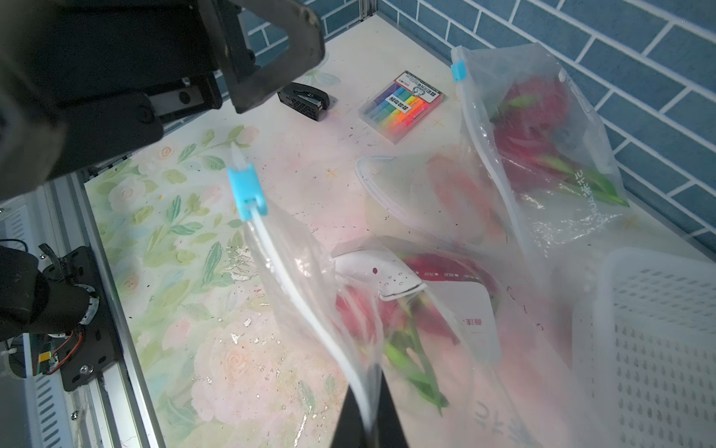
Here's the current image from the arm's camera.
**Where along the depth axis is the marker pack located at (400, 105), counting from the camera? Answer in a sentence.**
I'd say 48.1 cm.

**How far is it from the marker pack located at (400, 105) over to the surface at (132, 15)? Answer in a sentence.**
They're about 44.4 cm apart.

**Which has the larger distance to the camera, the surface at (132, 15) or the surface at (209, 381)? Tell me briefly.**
Farther: the surface at (209, 381)

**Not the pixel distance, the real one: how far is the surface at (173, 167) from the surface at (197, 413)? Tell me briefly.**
Just about 39.1 cm.

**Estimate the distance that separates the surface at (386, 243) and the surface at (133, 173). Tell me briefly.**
Just about 49.4 cm.

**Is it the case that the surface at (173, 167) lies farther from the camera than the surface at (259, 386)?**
yes

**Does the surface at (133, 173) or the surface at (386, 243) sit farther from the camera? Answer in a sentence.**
My answer is the surface at (133, 173).

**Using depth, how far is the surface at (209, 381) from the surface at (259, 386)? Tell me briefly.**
Just about 6.9 cm.

